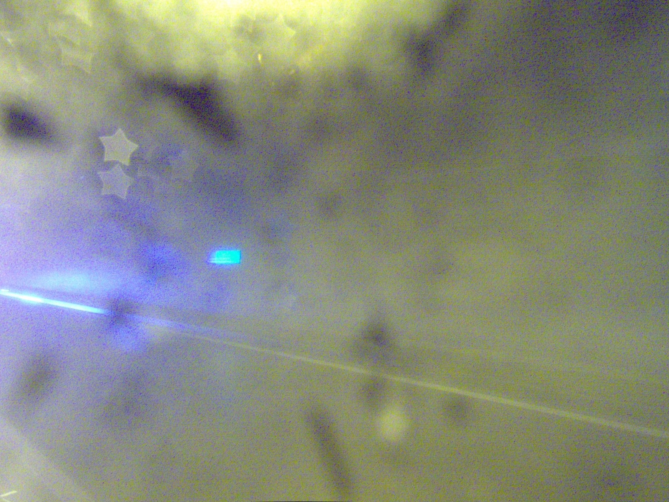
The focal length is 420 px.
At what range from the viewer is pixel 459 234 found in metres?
6.31

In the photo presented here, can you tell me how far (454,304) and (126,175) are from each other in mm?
10366

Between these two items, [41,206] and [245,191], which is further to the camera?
[41,206]

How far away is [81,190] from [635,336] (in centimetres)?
1593

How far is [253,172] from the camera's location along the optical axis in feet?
29.3

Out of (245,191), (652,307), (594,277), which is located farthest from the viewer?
(245,191)

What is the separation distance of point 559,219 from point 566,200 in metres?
0.25

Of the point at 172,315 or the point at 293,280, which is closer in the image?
the point at 293,280

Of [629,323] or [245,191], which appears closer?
[629,323]

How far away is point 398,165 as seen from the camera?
22.7 ft

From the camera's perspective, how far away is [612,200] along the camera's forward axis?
5.25 m

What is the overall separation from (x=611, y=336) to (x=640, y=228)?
1.26m

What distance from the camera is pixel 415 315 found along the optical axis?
21.6 feet

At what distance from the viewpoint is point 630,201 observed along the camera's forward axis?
16.8 feet

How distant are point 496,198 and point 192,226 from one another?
7.45 meters

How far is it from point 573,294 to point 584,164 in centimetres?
156

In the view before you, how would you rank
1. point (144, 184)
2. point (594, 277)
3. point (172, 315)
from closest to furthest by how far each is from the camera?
point (594, 277) < point (172, 315) < point (144, 184)

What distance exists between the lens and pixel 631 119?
5064mm

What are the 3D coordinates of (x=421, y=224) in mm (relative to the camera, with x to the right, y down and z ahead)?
(1368, -418, 6729)

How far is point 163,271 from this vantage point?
37.2ft

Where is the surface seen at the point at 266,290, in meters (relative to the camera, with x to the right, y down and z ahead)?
(-1.43, 0.79, 8.65)

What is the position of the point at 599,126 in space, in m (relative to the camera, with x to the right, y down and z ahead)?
(3.16, -1.44, 5.23)

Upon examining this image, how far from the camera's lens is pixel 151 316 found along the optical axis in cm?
1139
